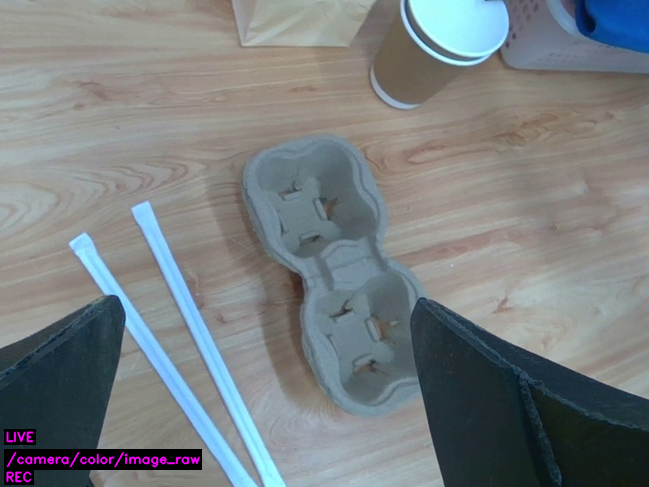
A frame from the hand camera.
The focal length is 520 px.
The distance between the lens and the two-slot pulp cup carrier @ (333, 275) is 378 mm.
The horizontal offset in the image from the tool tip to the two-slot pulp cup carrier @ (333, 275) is 46 mm to the right.
